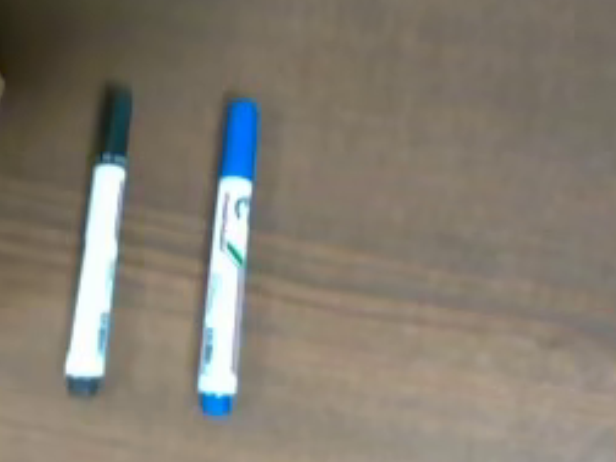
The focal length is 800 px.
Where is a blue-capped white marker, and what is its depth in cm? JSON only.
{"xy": [238, 172], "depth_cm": 36.3}
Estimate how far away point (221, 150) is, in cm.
38.3
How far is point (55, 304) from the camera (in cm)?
35.8
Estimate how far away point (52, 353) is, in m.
0.350
